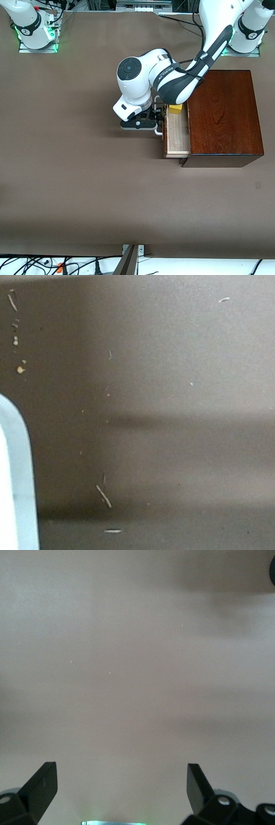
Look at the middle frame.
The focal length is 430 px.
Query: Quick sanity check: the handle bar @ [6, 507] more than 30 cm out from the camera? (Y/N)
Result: N
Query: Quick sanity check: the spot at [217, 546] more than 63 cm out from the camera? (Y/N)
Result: N
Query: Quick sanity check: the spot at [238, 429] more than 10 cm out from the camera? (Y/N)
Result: Y
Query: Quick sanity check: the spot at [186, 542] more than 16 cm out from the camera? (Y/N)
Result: Y
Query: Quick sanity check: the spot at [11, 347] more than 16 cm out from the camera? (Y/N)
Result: Y
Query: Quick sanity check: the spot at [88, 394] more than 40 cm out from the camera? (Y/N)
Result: N
